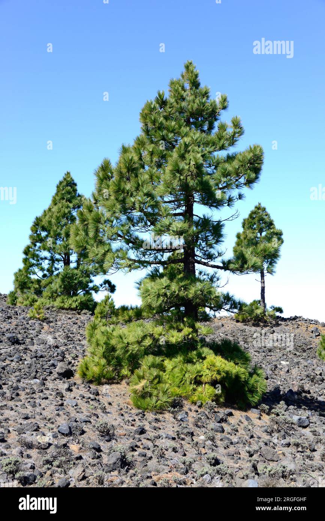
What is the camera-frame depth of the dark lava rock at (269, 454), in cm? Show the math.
Edge pixels: (261, 454), (278, 455)
Real size across the line of sight ~ 32.7 cm
Apparent size = sqrt((278 - 261)**2 + (455 - 454)**2) = 17 px
Focal length ~ 380 px
Depth = focal length * real size / apparent size = 380 * 32.7 / 17 = 730.9 cm
